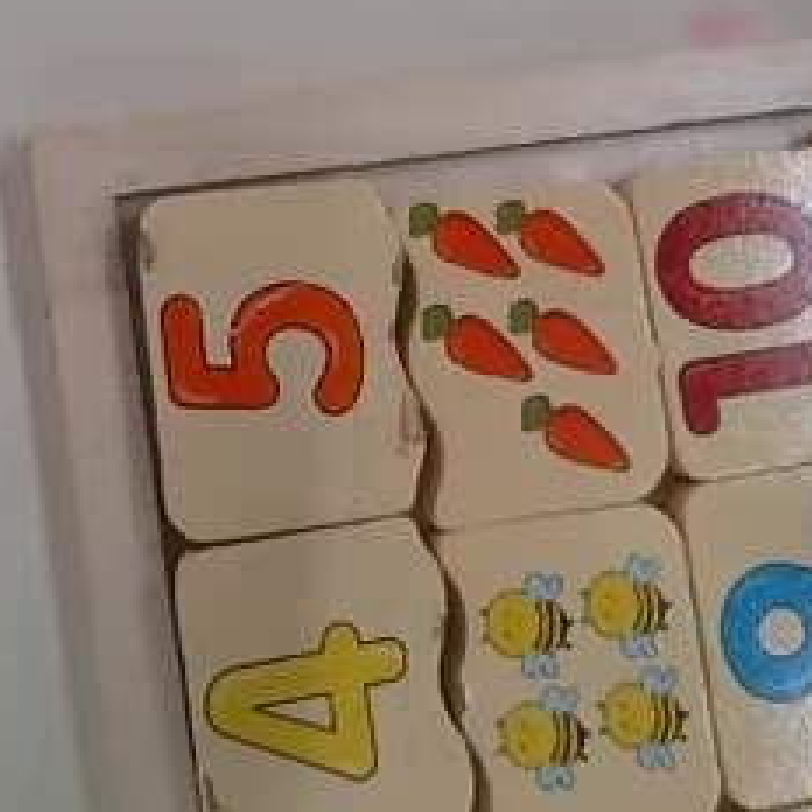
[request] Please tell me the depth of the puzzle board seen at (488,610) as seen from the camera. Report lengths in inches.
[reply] 5.7 inches
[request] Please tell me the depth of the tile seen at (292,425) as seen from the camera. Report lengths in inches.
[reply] 5.8 inches
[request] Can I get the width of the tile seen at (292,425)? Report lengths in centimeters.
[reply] 2.6 centimeters
